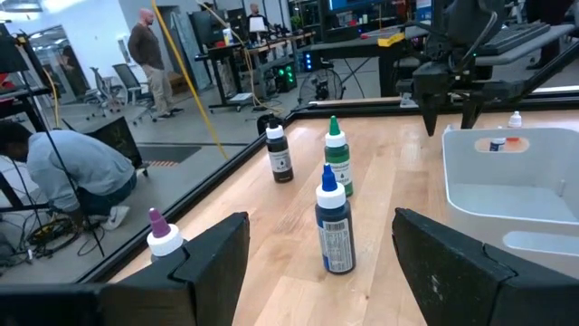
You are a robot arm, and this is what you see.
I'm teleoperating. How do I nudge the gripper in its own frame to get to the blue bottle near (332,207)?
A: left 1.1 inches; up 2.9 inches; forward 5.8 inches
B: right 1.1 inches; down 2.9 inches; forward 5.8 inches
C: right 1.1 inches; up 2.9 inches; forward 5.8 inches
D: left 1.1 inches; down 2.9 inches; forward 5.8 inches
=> B
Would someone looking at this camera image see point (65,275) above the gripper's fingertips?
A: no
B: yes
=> A
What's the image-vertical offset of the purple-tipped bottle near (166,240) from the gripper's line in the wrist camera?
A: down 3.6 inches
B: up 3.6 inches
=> A
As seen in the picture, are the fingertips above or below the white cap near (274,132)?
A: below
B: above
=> A
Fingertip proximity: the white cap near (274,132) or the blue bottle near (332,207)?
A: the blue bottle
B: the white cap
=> A
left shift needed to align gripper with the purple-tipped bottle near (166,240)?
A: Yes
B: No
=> A
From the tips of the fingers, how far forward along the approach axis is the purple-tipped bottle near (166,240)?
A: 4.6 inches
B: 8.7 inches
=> A
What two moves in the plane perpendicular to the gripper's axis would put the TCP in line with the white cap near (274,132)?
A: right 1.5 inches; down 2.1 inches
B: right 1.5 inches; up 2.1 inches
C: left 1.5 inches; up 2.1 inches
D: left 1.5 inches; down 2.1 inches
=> D
